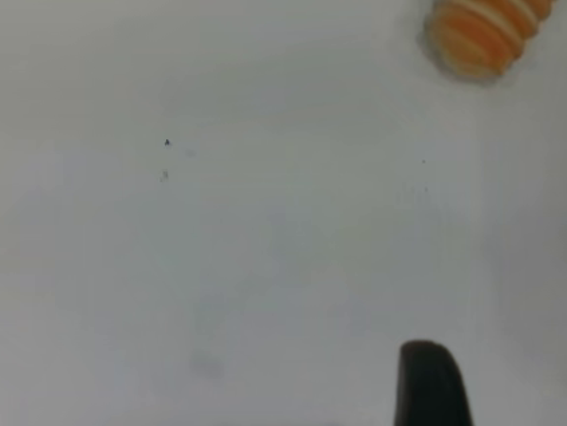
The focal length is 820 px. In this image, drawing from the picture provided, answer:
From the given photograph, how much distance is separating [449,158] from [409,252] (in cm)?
6.3

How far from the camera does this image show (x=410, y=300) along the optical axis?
467 mm

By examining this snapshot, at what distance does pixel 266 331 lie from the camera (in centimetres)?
46.3

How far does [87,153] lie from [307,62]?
0.474 feet

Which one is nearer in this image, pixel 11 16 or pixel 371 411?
pixel 371 411

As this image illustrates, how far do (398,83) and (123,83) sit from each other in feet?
0.551

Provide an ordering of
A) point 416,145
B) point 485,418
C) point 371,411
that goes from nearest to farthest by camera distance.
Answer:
point 371,411 → point 485,418 → point 416,145

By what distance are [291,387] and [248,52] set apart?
20.5cm

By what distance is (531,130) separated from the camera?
494 millimetres

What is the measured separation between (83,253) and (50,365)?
6.5cm

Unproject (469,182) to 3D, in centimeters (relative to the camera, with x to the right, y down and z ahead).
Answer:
(11.0, -1.8, 48.5)

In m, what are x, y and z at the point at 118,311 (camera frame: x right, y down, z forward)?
(-0.093, 0.056, 0.467)

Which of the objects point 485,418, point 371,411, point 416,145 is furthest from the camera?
point 416,145

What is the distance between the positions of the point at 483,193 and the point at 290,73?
5.43 inches

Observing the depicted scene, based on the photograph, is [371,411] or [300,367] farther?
[300,367]

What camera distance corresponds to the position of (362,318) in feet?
1.526

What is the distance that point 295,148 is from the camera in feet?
1.614

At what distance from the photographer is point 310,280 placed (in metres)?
0.471

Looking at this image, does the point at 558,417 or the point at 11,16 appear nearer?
the point at 558,417

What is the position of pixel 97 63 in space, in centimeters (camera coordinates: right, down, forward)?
(-11.4, -9.2, 50.7)

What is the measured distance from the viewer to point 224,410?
452mm

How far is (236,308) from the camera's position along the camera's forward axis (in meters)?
0.467

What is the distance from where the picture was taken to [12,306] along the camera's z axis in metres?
0.469
